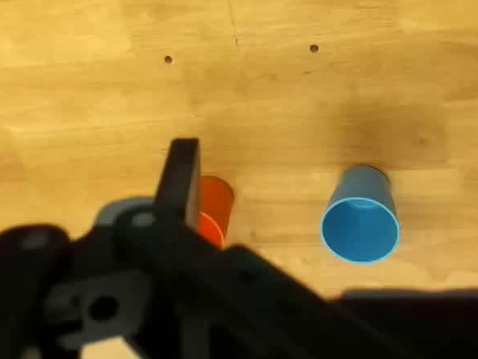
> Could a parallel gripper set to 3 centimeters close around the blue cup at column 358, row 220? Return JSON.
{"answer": false}
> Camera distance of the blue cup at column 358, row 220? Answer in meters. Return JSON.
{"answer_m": 0.640}
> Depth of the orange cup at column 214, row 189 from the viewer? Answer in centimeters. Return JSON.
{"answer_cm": 66.3}
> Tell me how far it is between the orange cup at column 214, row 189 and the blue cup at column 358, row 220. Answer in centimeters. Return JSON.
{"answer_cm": 16.1}
